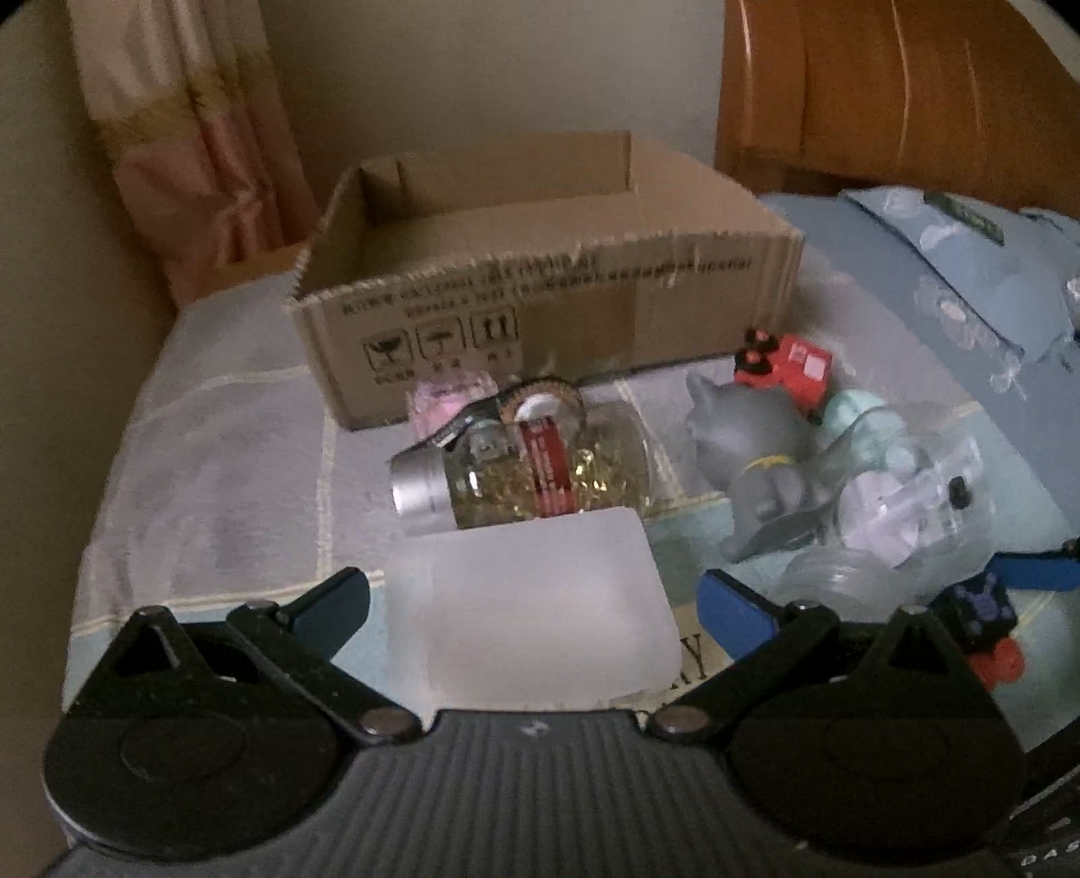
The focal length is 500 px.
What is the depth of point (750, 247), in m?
0.21
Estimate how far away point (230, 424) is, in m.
0.25
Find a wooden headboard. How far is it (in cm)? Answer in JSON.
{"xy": [796, 78], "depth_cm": 53.7}
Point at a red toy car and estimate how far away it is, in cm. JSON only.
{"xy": [770, 360], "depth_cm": 22.6}
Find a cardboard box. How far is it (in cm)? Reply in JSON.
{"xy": [575, 257], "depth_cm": 20.0}
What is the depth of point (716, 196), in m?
0.28
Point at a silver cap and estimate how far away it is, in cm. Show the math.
Position in the image: (418, 471)
Edge pixels: (393, 496), (449, 486)
Size in pixels = √((449 − 393)² + (496 − 486)²) = 57 px
Real size ≈ 2.0 cm
Distance = focal length × real size ÷ size in pixels = 500 × 2.0 ÷ 57 = 17.5 cm
